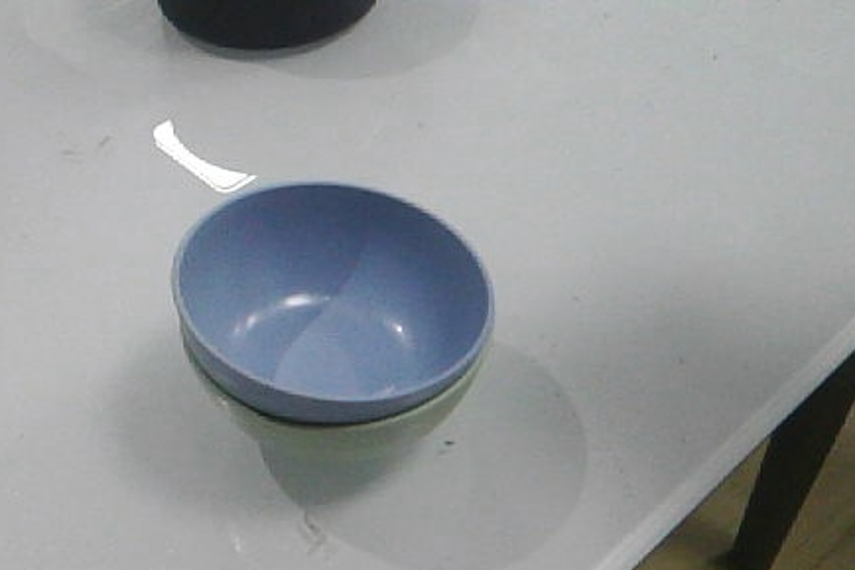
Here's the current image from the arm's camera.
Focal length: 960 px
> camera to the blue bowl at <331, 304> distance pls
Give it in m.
Its depth is about 0.458 m.
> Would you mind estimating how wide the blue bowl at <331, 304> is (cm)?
13.0 cm wide.
